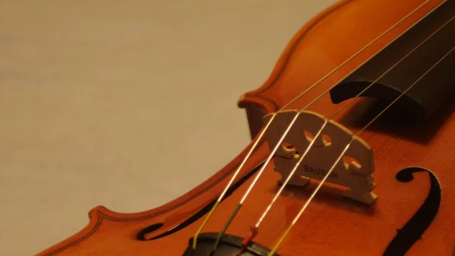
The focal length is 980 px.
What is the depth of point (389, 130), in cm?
37.8
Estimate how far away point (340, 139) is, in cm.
33.6
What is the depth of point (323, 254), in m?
0.323
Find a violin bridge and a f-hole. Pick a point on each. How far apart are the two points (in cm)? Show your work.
Violin bridge: at (321, 154), depth: about 34.5 cm
F-hole: at (410, 239), depth: about 33.1 cm
Difference in the image plane: about 4.2 cm
Depth difference = 34.5 - 33.1 = 1.4 cm
Distance = sqrt(difference in the image plane^2 + depth difference^2) = sqrt(4.2^2 + 1.4^2) = 4.4 cm
